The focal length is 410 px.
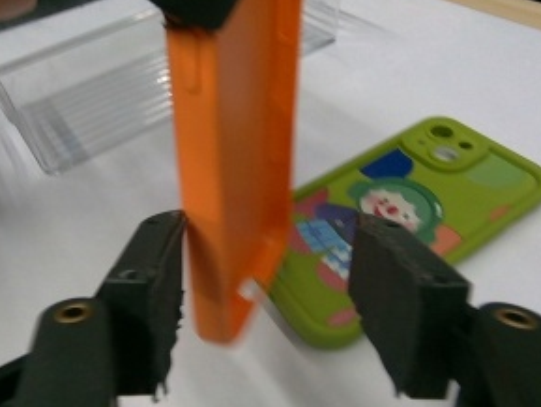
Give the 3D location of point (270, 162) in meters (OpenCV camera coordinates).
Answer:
(0.000, -0.016, 0.163)

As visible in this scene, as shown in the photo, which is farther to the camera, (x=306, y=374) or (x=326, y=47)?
(x=326, y=47)

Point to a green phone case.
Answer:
(433, 201)

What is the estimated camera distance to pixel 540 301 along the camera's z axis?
0.604 ft

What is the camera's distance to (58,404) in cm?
4.5

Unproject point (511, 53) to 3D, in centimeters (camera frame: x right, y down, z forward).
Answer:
(17.6, -11.0, 32.0)

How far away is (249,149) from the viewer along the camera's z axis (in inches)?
5.29

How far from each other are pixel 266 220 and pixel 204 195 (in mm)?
71

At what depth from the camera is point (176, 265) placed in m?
0.085

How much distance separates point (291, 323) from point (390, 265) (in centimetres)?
10.1

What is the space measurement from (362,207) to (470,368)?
0.469 feet

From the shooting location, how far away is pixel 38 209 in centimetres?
23.0

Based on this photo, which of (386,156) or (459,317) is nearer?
(459,317)

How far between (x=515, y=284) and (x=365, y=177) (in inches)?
3.25

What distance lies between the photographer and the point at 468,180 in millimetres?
219

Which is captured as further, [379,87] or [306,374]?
[379,87]

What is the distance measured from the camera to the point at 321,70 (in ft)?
1.041

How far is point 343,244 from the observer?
19.3 centimetres
